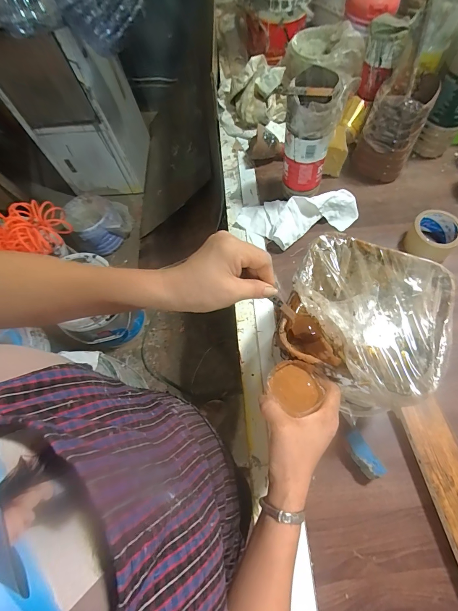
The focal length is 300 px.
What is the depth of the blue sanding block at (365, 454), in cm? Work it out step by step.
Endpoints: (347, 431), (379, 478)
True size ≈ 8.8 cm
Size in pixels = √((379 - 347)² + (478 - 431)²) = 57 px
Distance from the camera = focal length × true size / size in pixels = 300 × 8.8 / 57 = 46.3 cm
